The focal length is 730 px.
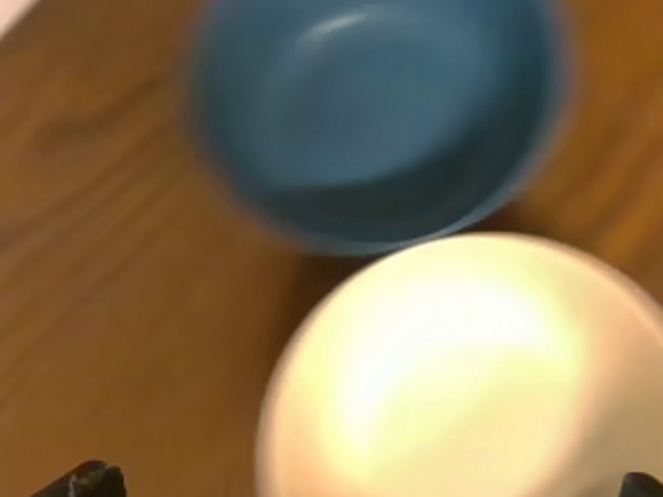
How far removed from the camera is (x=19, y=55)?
432 mm

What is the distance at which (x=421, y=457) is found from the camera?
0.34 m

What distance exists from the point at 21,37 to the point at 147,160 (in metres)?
0.12

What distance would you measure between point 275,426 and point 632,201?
20.3 cm

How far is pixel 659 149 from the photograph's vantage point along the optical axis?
355mm

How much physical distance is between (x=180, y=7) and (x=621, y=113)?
0.819 ft

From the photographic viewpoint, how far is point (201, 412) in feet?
1.19

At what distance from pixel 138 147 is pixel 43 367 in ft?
0.42

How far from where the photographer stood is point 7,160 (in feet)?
1.37

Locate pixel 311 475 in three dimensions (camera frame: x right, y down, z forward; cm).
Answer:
(-0.8, 9.7, 30.9)

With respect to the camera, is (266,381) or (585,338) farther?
(266,381)

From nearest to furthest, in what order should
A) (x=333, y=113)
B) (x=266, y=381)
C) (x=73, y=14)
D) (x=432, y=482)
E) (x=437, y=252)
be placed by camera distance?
(x=437, y=252) < (x=432, y=482) < (x=266, y=381) < (x=333, y=113) < (x=73, y=14)

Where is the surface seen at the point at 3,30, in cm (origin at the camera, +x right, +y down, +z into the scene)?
(-19.2, -12.8, 43.5)

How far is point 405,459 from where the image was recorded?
1.104 ft

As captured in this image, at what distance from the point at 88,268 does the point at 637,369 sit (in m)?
0.28

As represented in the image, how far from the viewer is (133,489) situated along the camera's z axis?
1.172 feet

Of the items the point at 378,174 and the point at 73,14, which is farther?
the point at 73,14

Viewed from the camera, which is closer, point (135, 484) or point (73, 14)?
point (135, 484)

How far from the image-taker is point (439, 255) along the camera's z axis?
299 mm

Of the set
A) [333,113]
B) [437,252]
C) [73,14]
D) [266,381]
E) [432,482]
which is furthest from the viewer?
[73,14]

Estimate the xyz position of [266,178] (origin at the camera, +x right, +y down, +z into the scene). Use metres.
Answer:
(-0.033, -0.036, 0.382)

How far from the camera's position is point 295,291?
36.9 centimetres
